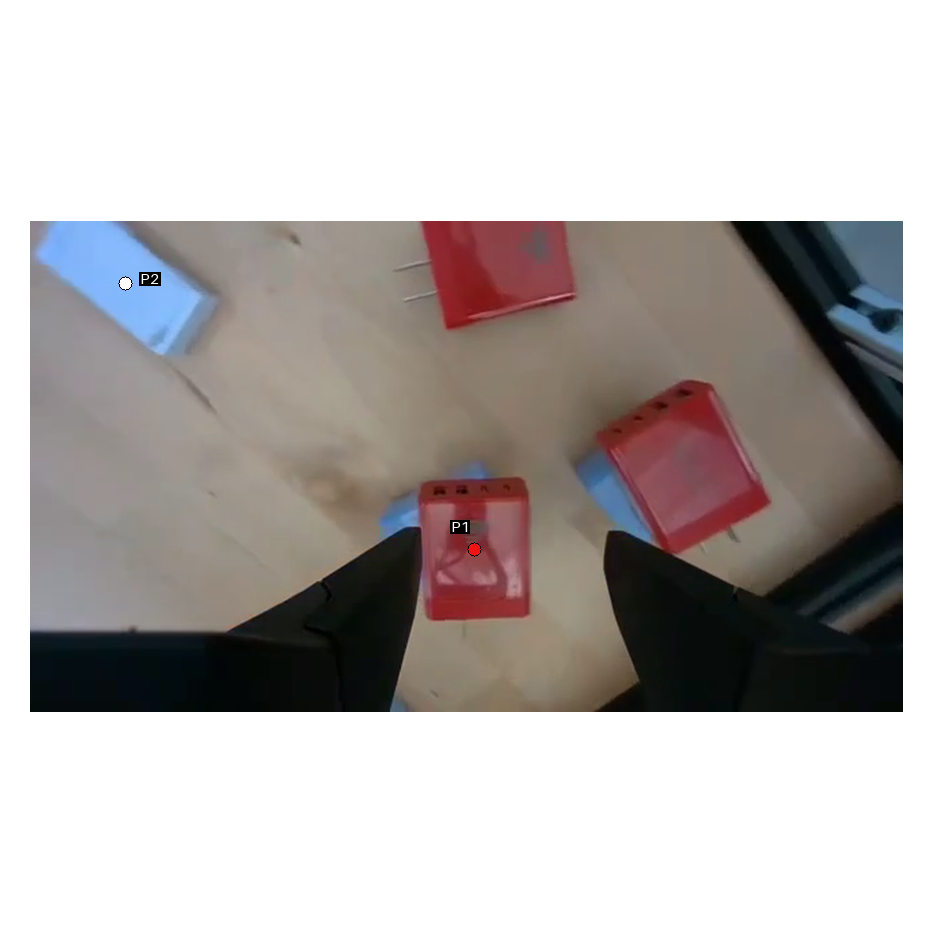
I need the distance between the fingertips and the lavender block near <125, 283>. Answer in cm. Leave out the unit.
20.5
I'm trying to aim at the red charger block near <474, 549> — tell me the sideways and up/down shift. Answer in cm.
left 0.9; down 3.7
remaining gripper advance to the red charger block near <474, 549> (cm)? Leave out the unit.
6.3
